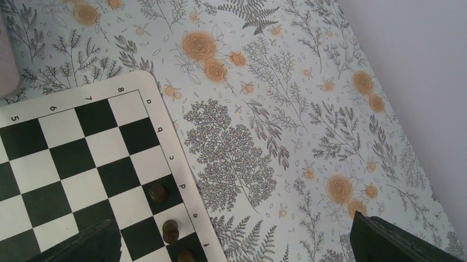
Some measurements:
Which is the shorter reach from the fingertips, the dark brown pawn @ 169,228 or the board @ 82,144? The dark brown pawn.
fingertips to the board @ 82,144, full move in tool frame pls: Left by 0.179 m, down by 0.051 m, forward by 0.178 m.
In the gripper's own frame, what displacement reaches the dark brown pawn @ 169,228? Left by 0.070 m, down by 0.111 m, forward by 0.116 m.
